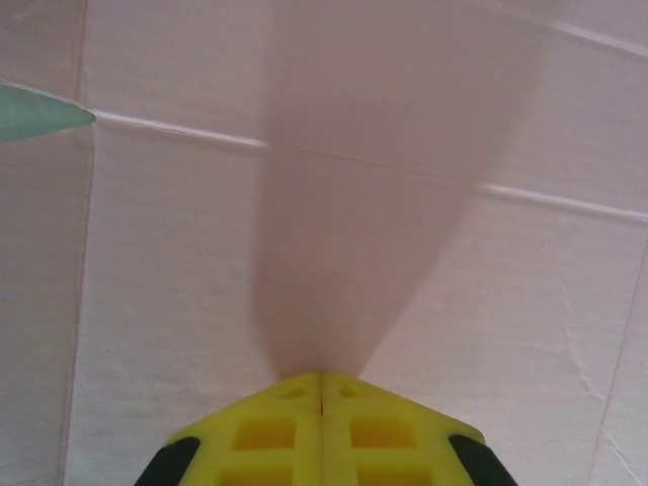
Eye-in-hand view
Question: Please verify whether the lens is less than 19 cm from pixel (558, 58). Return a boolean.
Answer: True

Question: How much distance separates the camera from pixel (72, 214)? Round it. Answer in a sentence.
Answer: The camera is separated from pixel (72, 214) by 8 cm.

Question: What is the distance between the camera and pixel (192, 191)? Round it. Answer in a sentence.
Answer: Measured from the camera, pixel (192, 191) is 8 cm away.

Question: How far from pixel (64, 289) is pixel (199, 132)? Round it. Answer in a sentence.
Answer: Pixel (64, 289) lies at a distance from pixel (199, 132) of about 4 cm.

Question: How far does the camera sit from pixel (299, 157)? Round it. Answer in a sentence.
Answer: Pixel (299, 157) sits 9 cm from the camera.

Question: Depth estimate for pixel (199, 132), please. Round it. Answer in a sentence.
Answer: The distance from the camera to pixel (199, 132) is 8 cm.

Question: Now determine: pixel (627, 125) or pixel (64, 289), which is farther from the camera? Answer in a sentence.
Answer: Comparing pixel (64, 289) and pixel (627, 125), the more distant object is pixel (627, 125).

